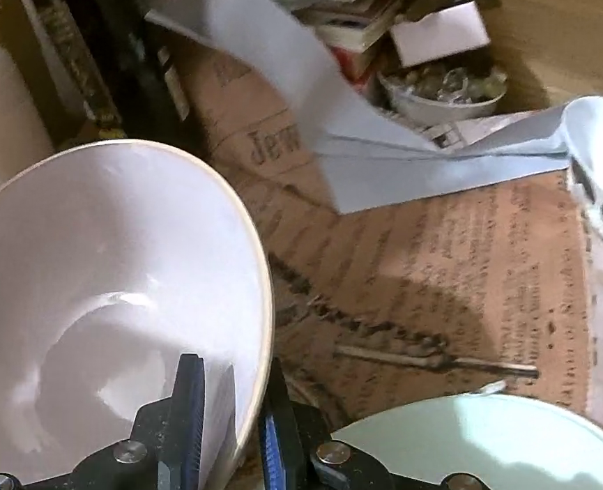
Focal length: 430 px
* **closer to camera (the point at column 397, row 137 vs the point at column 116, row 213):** The point at column 116, row 213
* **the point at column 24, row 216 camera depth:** 0.160 m
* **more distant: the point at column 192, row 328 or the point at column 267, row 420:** The point at column 192, row 328
